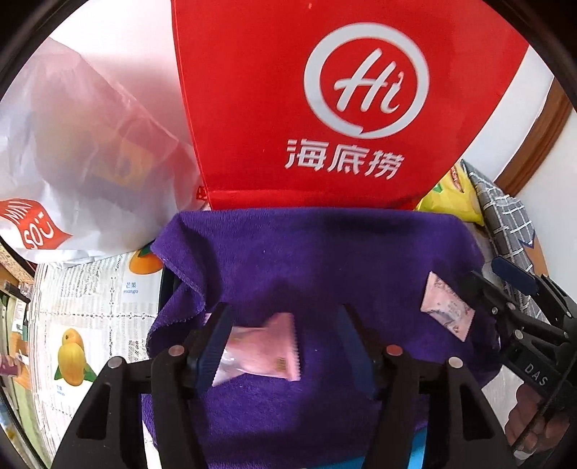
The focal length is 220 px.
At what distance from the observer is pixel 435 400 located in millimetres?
56

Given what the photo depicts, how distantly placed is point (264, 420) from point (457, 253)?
0.274m

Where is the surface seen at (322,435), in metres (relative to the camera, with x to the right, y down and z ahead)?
(0.030, 0.150, 0.131)

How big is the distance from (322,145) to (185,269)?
0.458 feet

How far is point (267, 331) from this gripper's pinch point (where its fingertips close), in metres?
0.035

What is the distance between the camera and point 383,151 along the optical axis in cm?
14.6

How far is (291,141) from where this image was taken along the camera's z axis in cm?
14.0

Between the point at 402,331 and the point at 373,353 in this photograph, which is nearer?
the point at 373,353

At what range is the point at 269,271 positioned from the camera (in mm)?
198

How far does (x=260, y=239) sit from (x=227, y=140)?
0.319ft

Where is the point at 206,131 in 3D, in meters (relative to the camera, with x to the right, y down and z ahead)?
(-0.051, -0.078, 0.123)

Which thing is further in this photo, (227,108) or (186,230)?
(186,230)

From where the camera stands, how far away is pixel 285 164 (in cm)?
15.9

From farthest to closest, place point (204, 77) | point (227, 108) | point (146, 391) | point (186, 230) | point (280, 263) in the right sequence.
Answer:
point (280, 263) > point (186, 230) > point (227, 108) > point (204, 77) > point (146, 391)

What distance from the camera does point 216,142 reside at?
0.437ft

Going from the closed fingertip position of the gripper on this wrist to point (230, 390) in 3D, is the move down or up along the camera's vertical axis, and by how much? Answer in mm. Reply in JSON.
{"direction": "down", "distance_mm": 76}

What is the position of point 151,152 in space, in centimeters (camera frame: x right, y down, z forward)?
(-11.1, -8.2, 14.7)

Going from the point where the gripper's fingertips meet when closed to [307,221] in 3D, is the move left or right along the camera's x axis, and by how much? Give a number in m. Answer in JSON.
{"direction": "right", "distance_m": 0.020}

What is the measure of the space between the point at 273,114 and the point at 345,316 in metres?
0.124

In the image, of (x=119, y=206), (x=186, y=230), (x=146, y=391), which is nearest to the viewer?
(x=146, y=391)

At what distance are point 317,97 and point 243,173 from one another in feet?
0.266

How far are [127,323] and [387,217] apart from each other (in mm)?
273

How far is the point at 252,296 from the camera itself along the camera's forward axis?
0.186 m

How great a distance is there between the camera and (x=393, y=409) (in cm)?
4.7

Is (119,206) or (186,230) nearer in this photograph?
(119,206)

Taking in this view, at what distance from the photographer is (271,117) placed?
0.121 meters

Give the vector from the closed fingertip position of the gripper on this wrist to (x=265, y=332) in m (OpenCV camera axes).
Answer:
(-0.014, 0.024, 0.021)
